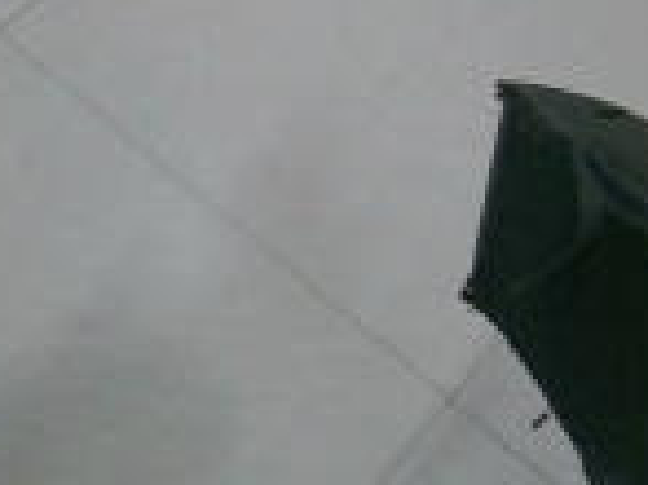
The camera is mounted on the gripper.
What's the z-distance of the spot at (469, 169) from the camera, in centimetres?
15.7 cm
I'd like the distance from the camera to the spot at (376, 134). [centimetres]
15.7 cm
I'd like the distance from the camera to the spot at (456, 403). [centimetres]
13.9 cm
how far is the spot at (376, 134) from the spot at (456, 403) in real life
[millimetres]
45 mm
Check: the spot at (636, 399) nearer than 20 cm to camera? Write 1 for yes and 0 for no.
1
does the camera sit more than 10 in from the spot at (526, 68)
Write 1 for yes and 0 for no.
0
